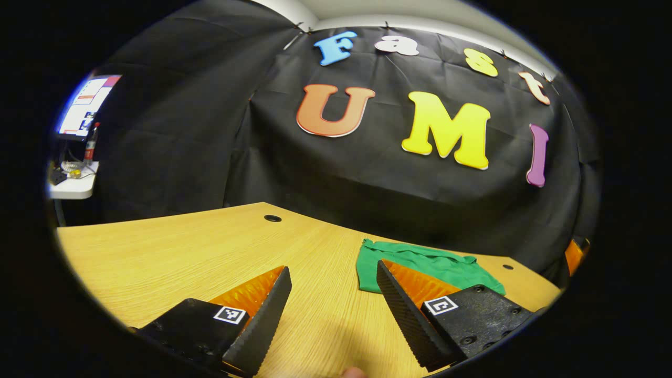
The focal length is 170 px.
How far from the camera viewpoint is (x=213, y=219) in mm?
291

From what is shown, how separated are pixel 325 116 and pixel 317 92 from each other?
0.485ft

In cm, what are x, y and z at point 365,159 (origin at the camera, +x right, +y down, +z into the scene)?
(9.5, -11.4, 52.3)

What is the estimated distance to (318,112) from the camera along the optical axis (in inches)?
22.26

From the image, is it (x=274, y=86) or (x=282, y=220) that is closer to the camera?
(x=282, y=220)

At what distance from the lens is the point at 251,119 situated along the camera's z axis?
61.0 centimetres

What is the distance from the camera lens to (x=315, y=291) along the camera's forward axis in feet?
0.61

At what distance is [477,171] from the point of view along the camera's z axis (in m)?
0.41

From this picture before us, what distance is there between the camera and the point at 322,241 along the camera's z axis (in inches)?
14.43

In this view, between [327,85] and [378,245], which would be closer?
[378,245]

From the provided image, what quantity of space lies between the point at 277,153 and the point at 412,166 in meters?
0.48

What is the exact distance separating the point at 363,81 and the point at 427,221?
657mm

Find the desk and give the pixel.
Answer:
[184,247]

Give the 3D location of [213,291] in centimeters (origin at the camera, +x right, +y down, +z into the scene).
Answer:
(-13.7, 12.8, 11.9)

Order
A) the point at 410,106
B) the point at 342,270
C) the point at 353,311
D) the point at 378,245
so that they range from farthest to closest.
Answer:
the point at 410,106 > the point at 378,245 > the point at 342,270 > the point at 353,311

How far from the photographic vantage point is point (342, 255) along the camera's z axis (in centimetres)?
31.2

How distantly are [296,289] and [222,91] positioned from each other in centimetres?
86.2

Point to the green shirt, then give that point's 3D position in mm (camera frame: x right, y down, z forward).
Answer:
[420,261], at (194, 181, 319)

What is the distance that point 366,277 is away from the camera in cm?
23.4
